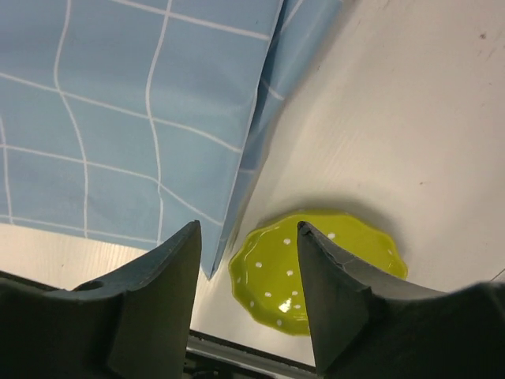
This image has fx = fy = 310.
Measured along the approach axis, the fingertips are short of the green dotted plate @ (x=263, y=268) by 7.5 centimetres.
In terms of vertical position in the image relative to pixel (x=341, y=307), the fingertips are further up.
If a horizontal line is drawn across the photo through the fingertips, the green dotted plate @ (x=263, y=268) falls below it.
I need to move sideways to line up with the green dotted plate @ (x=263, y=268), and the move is 1.6 centimetres right.
